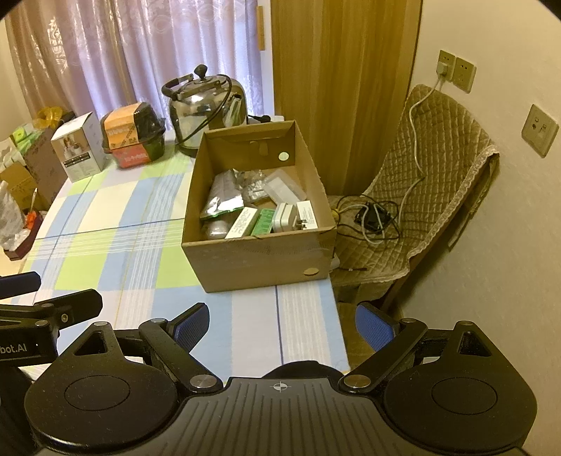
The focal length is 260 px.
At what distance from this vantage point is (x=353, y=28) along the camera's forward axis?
0.60 meters

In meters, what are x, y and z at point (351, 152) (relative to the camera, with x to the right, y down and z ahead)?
(0.289, -0.372, 0.999)

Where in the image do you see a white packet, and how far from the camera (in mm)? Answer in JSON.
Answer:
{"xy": [245, 223], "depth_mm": 433}

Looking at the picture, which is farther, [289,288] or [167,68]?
[167,68]

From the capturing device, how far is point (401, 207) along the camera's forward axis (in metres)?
0.79

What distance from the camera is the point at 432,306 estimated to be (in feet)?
2.73

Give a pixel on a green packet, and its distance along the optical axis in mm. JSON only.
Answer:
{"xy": [265, 221], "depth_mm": 454}

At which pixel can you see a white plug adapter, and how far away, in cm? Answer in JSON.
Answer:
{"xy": [286, 218], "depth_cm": 44.6}

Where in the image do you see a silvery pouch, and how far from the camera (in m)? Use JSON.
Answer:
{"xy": [221, 202], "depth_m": 0.463}

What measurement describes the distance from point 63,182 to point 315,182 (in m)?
1.64

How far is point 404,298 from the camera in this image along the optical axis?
3.457 feet

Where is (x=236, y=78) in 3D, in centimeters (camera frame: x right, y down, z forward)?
(-27.8, -104.7, 141.3)

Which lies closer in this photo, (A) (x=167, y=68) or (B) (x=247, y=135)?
(B) (x=247, y=135)

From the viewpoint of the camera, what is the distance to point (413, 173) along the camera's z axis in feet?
2.50

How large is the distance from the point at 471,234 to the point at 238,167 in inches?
26.68

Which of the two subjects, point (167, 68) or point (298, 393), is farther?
point (167, 68)

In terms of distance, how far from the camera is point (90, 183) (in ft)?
2.17

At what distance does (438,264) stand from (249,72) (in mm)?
1489

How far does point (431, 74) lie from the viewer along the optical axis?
2.029 feet

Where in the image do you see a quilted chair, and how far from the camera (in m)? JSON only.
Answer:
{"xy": [431, 196], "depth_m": 0.673}

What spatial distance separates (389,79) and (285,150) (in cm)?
54.1

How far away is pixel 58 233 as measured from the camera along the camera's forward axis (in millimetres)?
539
